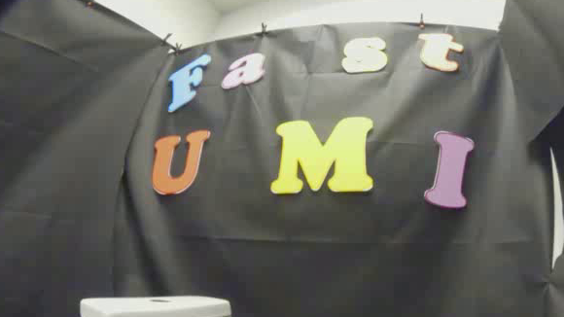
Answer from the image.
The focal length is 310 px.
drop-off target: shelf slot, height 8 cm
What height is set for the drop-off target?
8 cm
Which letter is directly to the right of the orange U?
The yellow M is directly to the right of the orange U.
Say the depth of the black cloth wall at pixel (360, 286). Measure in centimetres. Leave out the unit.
98.7
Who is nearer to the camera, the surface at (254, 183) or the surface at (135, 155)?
surface at (254, 183)
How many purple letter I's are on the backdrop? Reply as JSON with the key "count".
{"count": 1}
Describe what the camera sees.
Colorful cutout letters are stuck on a wrinkled black sheet hung like a wall, with the top of a white object at the bottom left.
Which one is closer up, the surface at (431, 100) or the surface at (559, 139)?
surface at (559, 139)
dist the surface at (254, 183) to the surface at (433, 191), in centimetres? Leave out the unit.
66.8
